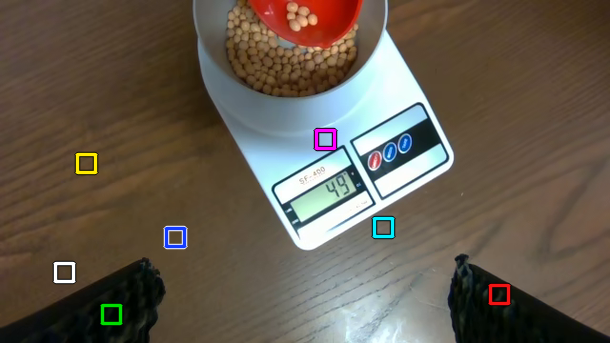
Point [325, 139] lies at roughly 247 mm from the camera.
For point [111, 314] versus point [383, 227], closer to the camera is point [111, 314].
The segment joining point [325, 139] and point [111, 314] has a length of 192 mm.
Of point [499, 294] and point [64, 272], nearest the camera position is point [499, 294].
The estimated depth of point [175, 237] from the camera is 262 mm.
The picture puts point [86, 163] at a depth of 262 mm.
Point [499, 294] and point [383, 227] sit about 194 mm from each other.
